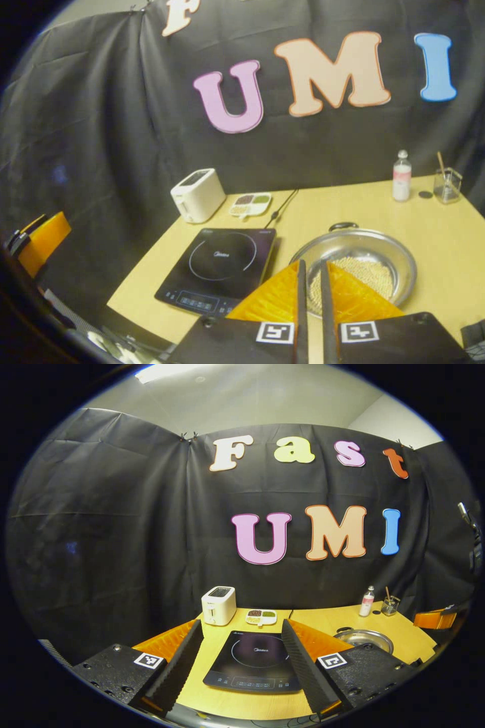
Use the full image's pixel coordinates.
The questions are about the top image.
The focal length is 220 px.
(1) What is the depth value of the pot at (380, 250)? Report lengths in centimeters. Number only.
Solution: 38.7
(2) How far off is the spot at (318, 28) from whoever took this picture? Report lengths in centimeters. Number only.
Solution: 54.1
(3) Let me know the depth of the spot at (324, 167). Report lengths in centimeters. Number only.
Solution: 78.6
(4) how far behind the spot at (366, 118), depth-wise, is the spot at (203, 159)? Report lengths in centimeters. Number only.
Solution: 25.3
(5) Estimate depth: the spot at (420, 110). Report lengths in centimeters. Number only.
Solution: 54.3
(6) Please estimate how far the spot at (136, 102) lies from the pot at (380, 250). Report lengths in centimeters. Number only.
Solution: 110.7
